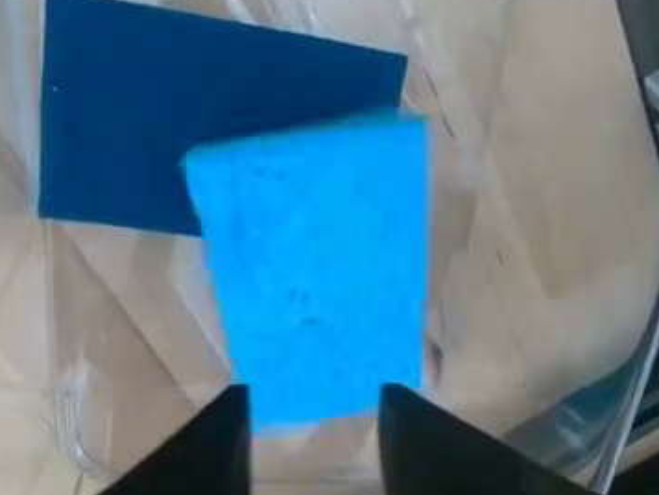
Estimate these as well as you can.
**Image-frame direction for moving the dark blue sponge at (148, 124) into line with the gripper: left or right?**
right

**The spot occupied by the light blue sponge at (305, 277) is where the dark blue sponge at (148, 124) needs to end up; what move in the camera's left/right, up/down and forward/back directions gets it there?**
4.6 centimeters right / 4.5 centimeters down / 0.1 centimeters forward

